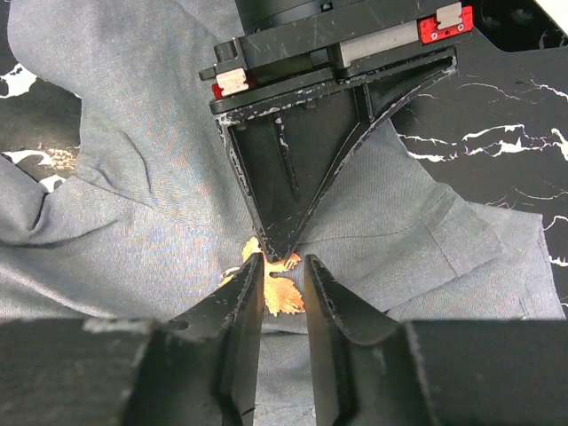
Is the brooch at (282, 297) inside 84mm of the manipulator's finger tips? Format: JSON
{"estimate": true}

